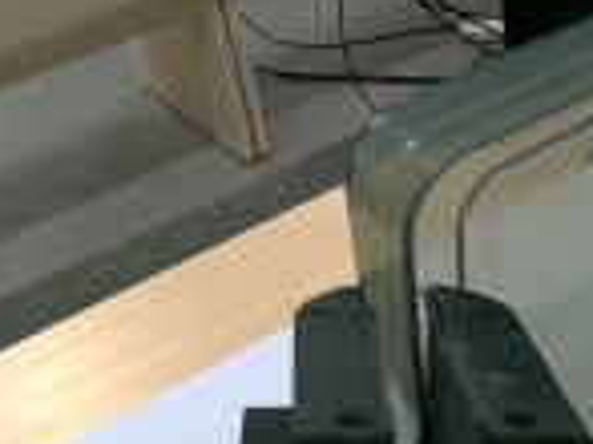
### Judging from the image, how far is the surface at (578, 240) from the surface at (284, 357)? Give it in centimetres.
17.8 cm

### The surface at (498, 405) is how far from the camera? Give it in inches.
3.1 in

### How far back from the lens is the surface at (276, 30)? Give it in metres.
2.319 m

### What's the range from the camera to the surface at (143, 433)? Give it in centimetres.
29.5 cm

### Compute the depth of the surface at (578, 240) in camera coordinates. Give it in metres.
0.150 m

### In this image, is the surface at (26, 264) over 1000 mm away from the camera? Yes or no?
yes

